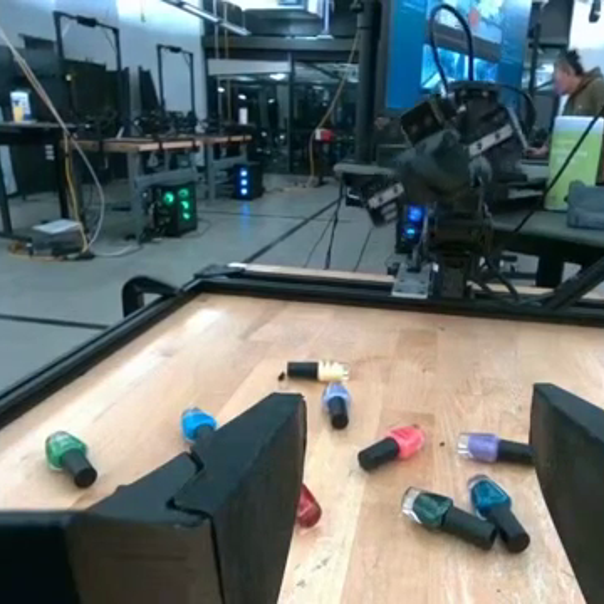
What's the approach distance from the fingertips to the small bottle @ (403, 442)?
263 mm

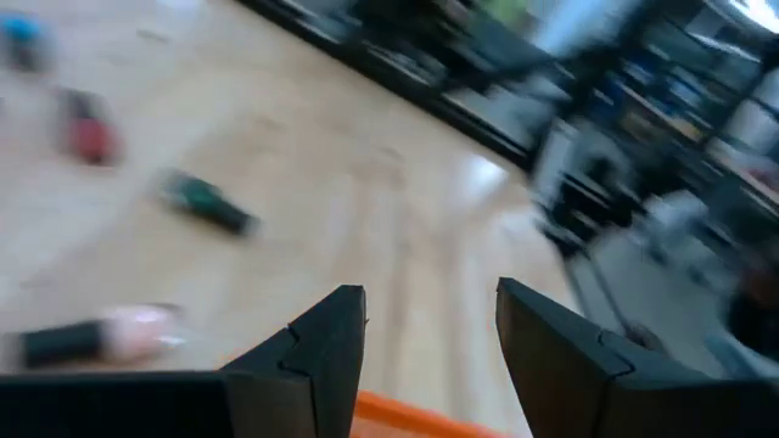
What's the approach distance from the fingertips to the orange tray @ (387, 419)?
32 mm

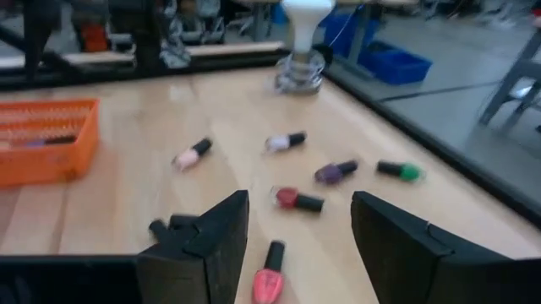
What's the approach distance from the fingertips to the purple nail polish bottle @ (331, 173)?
220 mm

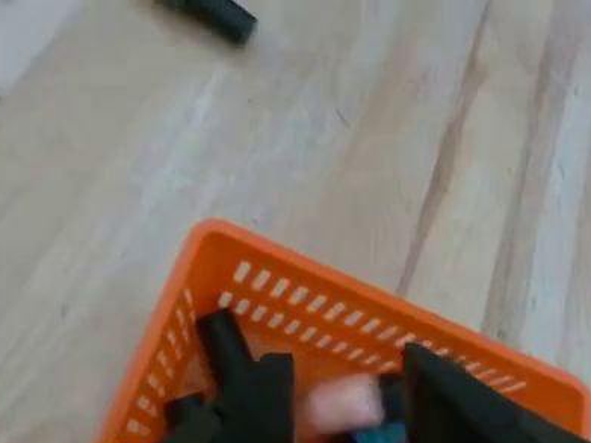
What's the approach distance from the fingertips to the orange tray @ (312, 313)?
62 mm

